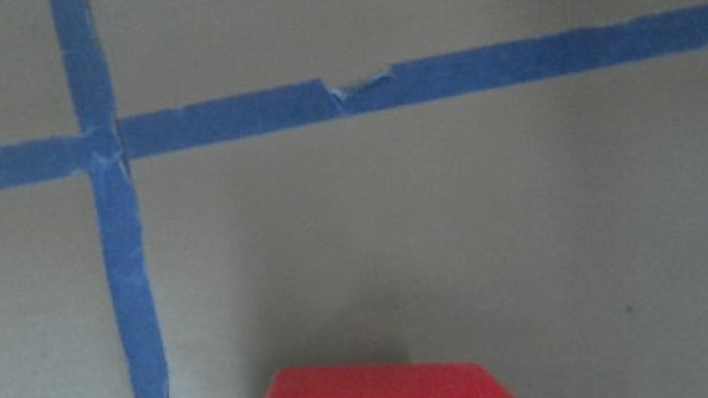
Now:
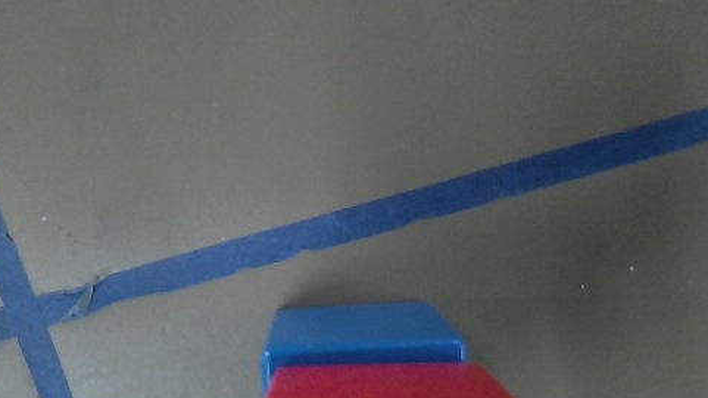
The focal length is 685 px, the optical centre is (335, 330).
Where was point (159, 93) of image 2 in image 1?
out of view
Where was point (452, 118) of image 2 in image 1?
out of view
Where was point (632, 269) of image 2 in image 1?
out of view
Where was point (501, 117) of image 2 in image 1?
out of view
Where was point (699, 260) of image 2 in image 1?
out of view
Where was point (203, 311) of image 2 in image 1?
out of view
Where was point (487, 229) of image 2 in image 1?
out of view
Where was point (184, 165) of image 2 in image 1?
out of view
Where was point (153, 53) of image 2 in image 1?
out of view
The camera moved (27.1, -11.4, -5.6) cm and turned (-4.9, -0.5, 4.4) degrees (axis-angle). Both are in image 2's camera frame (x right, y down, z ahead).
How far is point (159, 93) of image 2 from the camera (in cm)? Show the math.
Match in image 1: out of view, so can't triangulate
Depth by eye ≈ 19.3 cm
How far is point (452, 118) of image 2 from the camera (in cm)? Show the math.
Match in image 1: out of view, so can't triangulate
Depth by eye ≈ 19.6 cm
